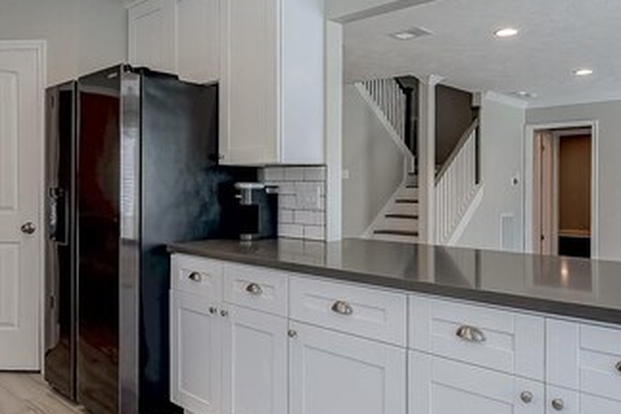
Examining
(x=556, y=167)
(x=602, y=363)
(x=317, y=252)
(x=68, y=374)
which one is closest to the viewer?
(x=602, y=363)

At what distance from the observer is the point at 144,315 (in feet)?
8.96

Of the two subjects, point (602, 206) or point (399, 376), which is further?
point (602, 206)

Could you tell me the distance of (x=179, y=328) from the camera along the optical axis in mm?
2780

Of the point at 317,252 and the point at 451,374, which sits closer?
the point at 451,374

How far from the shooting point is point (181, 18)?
312 cm

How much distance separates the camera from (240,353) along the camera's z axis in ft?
8.11

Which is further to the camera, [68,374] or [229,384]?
[68,374]

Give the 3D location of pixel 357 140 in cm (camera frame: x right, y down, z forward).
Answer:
(57, -82, 639)

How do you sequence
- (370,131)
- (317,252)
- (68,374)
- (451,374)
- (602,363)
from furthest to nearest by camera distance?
(370,131) → (68,374) → (317,252) → (451,374) → (602,363)

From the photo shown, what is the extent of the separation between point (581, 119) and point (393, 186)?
2621 millimetres

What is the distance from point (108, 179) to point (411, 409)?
5.81 feet

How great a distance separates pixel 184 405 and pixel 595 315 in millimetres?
2033

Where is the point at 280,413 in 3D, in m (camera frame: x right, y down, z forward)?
(-0.12, 0.82, 2.30)

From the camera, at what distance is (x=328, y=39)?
2.74 m

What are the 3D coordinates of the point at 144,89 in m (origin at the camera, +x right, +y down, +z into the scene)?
(-0.80, -0.58, 2.55)

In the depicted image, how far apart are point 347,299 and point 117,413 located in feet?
4.63

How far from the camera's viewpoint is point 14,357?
355 cm

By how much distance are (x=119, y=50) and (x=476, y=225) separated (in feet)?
15.1

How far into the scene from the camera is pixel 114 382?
274 cm

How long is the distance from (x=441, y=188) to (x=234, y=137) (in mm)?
3628

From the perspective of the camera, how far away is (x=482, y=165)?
6484mm

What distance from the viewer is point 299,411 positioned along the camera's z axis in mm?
2227
